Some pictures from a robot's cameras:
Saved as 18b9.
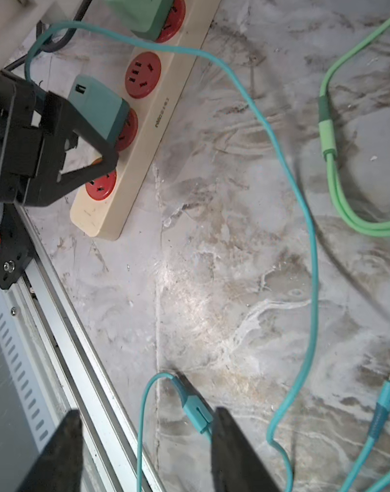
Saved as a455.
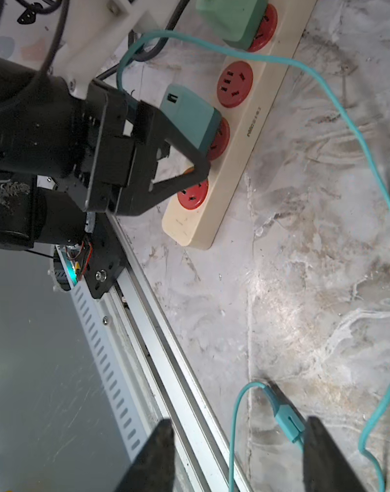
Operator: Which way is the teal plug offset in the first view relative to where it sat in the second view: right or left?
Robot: left
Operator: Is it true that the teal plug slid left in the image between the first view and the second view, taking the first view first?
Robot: no
